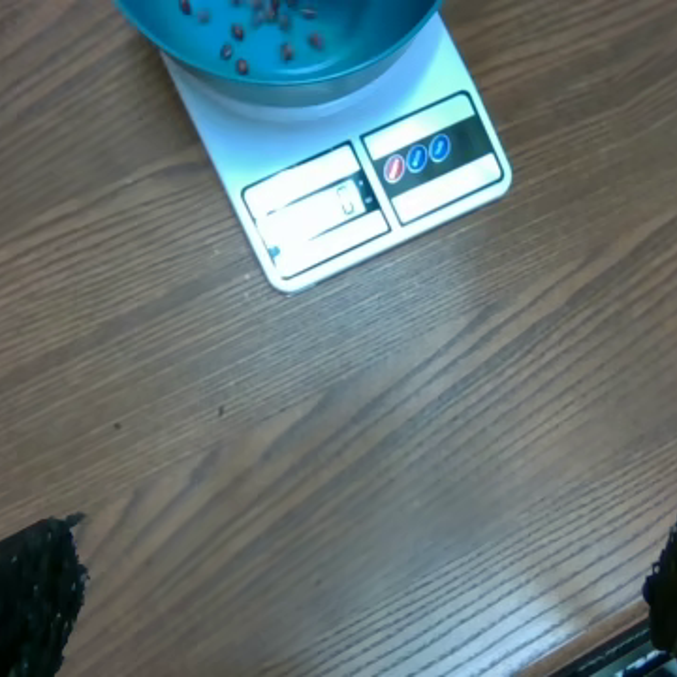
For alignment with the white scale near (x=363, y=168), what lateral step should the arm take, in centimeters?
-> 0.9 cm left
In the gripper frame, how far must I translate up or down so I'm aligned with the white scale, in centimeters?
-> 0.8 cm up
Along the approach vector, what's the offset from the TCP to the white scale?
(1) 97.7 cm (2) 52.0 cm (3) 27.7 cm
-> 3
